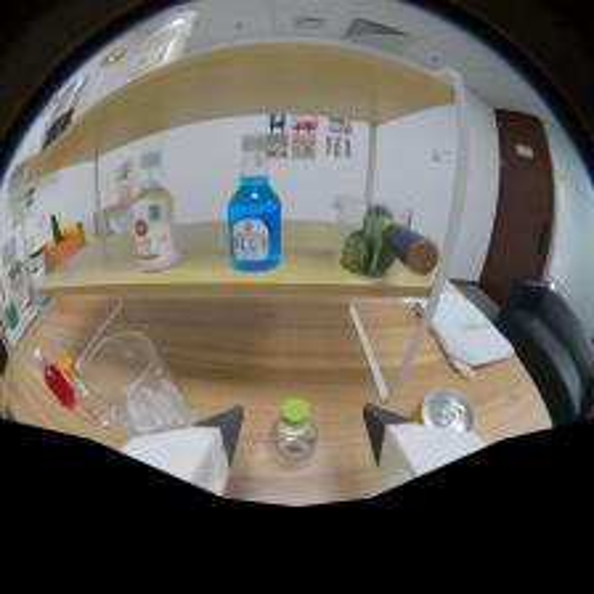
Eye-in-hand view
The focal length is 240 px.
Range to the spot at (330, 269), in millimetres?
178 mm from the camera.
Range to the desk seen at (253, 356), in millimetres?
309 mm from the camera.
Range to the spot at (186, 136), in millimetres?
1423 mm from the camera.
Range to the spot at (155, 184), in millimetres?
139 mm from the camera.
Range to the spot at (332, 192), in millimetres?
1777 mm from the camera.
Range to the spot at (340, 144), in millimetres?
1562 mm from the camera.
